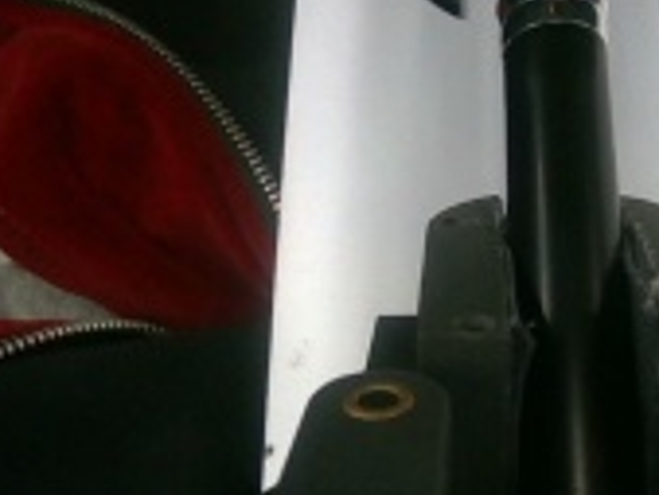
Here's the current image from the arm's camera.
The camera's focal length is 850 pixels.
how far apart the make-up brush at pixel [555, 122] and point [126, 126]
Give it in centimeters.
I get 15.1 centimeters.
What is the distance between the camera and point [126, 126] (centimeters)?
Somewhere near 21.7 centimeters.
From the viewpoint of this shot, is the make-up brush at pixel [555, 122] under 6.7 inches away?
Yes
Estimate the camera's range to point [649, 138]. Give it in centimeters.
It's 16.6 centimeters away.
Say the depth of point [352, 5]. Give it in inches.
About 8.6 inches.
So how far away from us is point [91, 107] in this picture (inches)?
It's roughly 8.5 inches from the lens.
